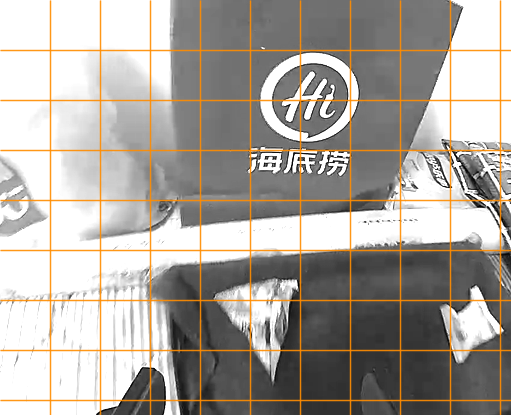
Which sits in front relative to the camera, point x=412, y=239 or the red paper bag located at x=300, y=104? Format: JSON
{"estimate": "red paper bag located at x=300, y=104"}
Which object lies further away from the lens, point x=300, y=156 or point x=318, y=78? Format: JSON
{"estimate": "point x=300, y=156"}
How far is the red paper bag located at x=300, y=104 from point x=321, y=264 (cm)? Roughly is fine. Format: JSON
{"estimate_cm": 14}
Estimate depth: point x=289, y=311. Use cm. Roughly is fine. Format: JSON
{"estimate_cm": 31}
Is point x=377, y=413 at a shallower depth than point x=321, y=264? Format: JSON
{"estimate": true}
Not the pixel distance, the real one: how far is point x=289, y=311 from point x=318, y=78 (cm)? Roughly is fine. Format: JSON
{"estimate_cm": 20}
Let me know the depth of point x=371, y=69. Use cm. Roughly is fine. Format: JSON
{"estimate_cm": 29}
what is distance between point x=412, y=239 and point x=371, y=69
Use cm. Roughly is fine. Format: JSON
{"estimate_cm": 17}
